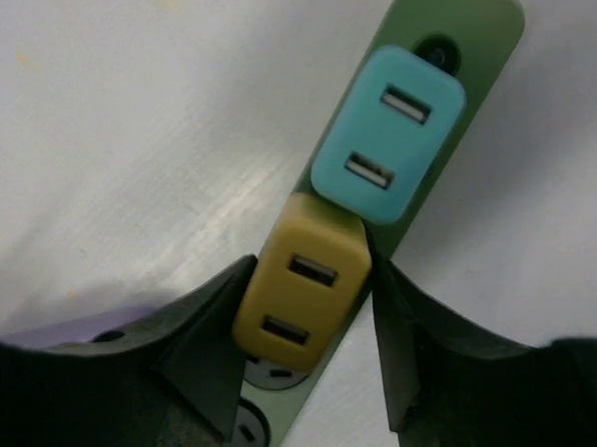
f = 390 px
Q: If a printer prints this photo starting from its top edge, which of the green strip or the teal plug gets printed first?
a: the green strip
b: the teal plug
A: a
Q: Drag the teal plug horizontally toward the nearest side edge of the frame. Which of its sides is at the front, left or right?
a: left
b: right
A: b
Q: Suppose two grippers wait at opposite side edges of the image. Which one, left or right, has the shorter reach to the teal plug?
a: left
b: right
A: b
Q: With scissors working down from the picture's top, which of the green strip or the teal plug do they reach first?
a: the green strip
b: the teal plug
A: a
Q: Mirror this picture across its vertical midline: is the green strip now left or right of centre?
a: left
b: right
A: a
Q: Would shoving the green strip rightward bring it closer to the middle of the picture?
a: no
b: yes
A: a
